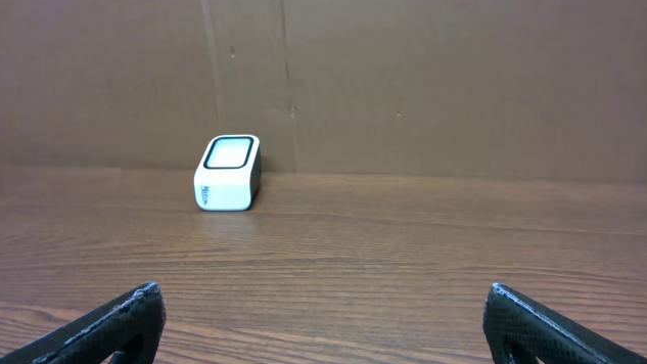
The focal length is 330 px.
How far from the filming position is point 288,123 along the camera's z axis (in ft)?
2.047

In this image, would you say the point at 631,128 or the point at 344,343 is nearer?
the point at 344,343

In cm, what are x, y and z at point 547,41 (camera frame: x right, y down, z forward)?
(34.3, -21.5, 50.2)

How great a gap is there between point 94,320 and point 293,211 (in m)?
0.449

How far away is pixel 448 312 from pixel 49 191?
0.715m

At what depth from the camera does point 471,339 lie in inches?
11.66

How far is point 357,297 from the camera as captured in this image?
34.9 centimetres

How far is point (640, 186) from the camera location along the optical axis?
1.777 feet

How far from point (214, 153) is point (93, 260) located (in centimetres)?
22.4

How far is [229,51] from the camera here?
0.588 m

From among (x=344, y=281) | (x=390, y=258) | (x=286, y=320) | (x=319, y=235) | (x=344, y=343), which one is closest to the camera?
(x=344, y=343)

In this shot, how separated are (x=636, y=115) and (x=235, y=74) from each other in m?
0.668

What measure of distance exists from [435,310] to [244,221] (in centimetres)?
29.1

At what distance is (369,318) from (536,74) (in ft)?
1.534

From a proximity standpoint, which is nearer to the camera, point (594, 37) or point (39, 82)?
point (594, 37)

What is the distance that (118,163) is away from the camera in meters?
0.735

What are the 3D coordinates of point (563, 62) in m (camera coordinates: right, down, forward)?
(0.373, -0.185, 0.510)

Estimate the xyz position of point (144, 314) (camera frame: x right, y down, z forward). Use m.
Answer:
(-0.047, 0.035, 0.086)

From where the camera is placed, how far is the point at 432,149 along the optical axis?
600mm

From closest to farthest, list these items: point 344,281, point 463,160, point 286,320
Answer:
point 286,320, point 344,281, point 463,160

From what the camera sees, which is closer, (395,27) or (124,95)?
(395,27)

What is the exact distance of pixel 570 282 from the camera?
0.355m

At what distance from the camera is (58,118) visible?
28.11 inches
